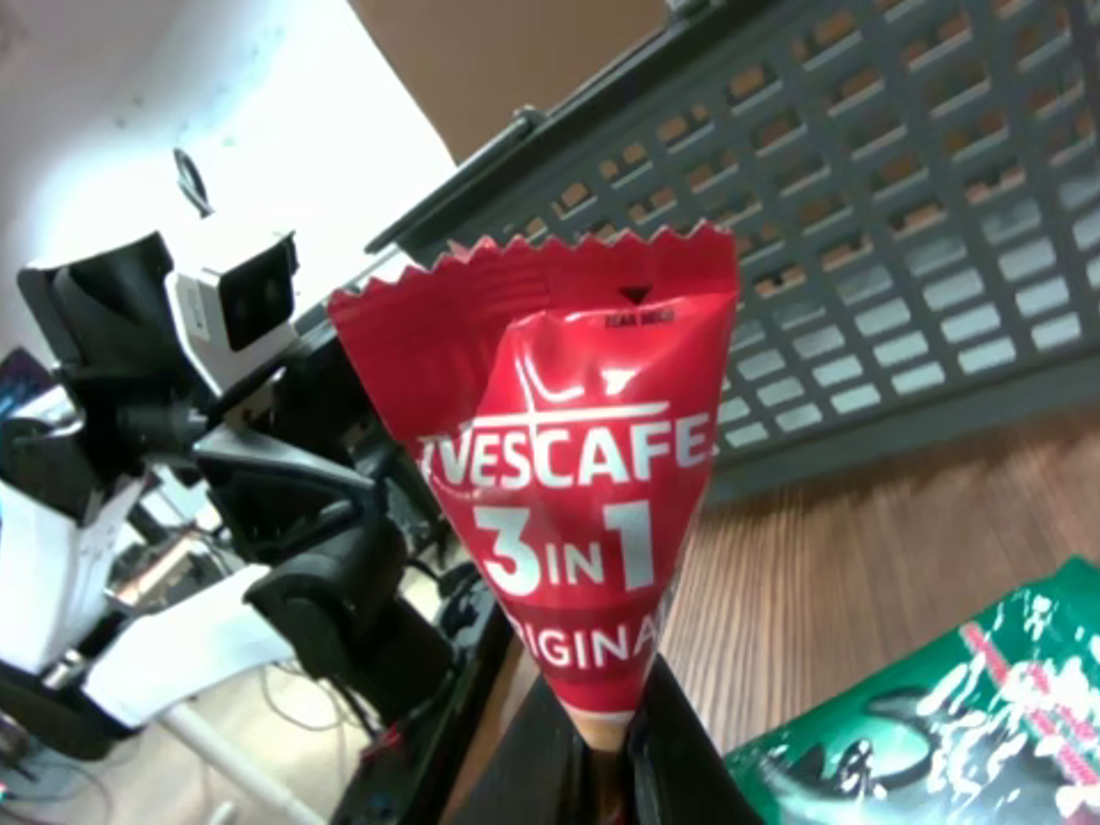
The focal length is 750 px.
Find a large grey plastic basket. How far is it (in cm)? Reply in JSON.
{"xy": [904, 138], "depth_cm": 32.5}
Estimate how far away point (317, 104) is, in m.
2.428
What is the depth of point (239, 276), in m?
0.308
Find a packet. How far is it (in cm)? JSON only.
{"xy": [1071, 718], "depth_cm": 25.2}
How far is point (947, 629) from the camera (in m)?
0.330
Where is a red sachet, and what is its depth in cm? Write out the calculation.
Position in the image: (537, 356)
Opposite edges: (459, 532), (722, 365)
Span in pixels = sqrt((722 - 459)^2 + (532 - 365)^2) = 312 px
Actual span ≈ 2.9 cm
Distance from the camera = focal length * actual span / span in pixels = 750 * 2.9 / 312 = 7.0 cm
